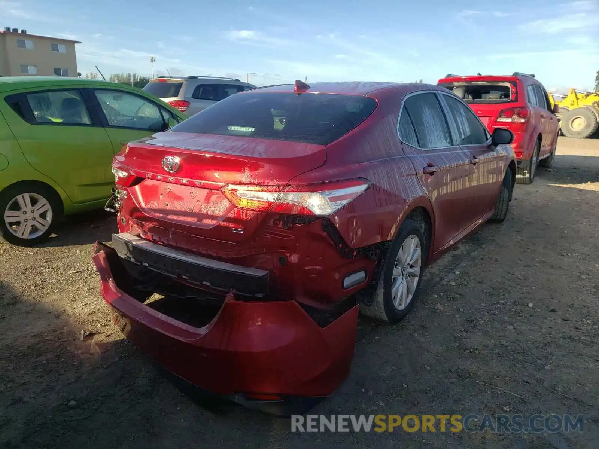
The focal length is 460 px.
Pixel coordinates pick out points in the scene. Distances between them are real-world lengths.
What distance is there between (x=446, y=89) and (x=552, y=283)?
2.00 meters

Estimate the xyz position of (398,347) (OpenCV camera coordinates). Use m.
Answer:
(0.66, 0.82, 3.04)

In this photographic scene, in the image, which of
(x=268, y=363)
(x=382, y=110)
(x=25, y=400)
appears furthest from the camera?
(x=382, y=110)

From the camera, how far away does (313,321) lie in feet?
7.00

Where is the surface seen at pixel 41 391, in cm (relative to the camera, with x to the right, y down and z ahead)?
(-143, 92, 252)

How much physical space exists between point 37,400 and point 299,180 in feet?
6.02

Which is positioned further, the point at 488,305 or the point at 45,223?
the point at 45,223

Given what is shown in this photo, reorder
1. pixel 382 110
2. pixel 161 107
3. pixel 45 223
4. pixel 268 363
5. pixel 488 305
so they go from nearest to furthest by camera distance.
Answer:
1. pixel 268 363
2. pixel 382 110
3. pixel 488 305
4. pixel 45 223
5. pixel 161 107

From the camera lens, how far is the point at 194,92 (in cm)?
1063

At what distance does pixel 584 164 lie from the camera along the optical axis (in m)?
11.6

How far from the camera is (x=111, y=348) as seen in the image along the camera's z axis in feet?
9.68

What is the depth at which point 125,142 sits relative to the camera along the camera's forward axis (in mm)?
5242

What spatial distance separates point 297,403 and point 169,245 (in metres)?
1.09

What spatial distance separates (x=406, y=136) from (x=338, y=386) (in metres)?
1.73

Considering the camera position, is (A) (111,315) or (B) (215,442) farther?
(A) (111,315)

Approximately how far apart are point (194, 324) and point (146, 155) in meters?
0.98

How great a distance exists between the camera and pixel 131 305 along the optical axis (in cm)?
247

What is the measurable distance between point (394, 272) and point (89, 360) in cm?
201

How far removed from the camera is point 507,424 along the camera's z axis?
2365 millimetres

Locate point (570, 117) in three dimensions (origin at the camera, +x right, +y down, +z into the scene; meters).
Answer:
(11.11, -4.38, 18.73)

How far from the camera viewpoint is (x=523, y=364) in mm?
2859

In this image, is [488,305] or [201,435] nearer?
[201,435]

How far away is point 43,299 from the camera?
3.62 metres
